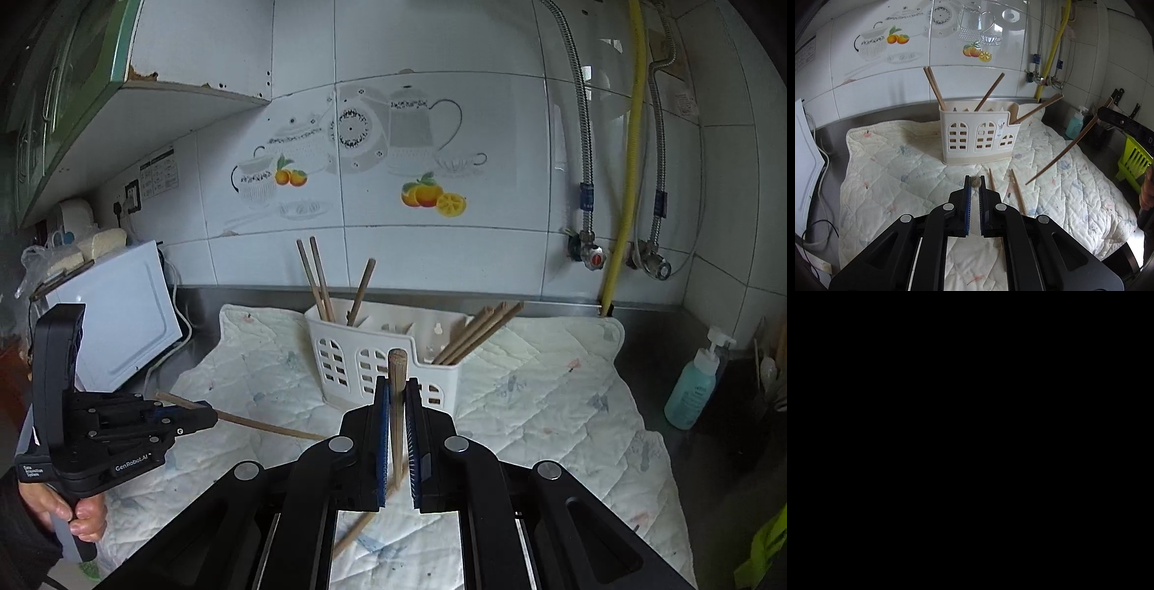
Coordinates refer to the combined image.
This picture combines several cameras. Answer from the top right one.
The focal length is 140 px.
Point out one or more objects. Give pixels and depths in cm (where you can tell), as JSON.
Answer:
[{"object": "green rack", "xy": [1133, 163]}, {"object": "chopstick", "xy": [975, 181]}, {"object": "quilt", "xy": [896, 161], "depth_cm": 32.4}, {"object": "cream utensil holder", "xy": [979, 136], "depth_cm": 30.6}]

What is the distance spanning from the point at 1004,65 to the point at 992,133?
28.2cm

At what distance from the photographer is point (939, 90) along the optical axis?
276 mm

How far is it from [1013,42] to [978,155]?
0.411 m

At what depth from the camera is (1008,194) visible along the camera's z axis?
279mm

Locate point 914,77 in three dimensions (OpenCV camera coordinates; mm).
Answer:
(-178, -194, 336)

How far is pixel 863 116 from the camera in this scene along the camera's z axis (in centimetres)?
30.5

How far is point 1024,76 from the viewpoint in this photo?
0.479m

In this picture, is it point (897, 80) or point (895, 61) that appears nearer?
point (895, 61)

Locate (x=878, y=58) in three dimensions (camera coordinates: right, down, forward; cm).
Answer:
(-26.6, -23.8, 25.3)

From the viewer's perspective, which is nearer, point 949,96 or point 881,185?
point 881,185

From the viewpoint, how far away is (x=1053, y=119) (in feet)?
2.179

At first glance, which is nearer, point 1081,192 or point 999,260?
point 999,260

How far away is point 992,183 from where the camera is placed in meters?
0.298

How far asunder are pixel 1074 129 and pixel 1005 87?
0.363 meters

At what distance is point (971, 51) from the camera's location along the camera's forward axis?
353 mm

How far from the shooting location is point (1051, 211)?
0.239 m

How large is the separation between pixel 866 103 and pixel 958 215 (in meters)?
0.431
